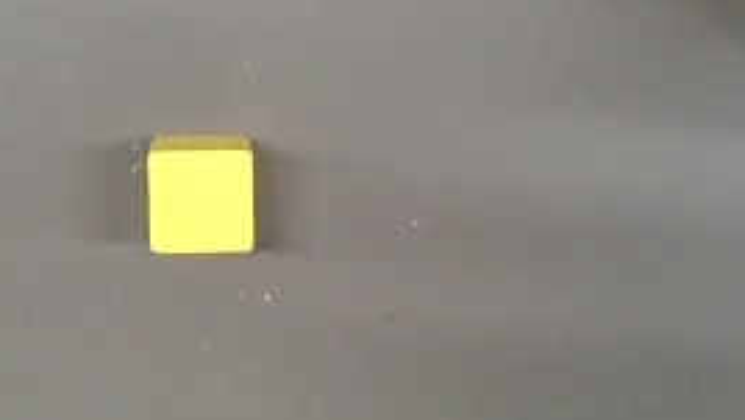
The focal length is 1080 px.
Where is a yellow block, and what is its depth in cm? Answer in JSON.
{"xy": [198, 176], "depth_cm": 51.0}
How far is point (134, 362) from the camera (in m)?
0.575
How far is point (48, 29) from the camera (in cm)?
54.9
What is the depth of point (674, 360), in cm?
57.6
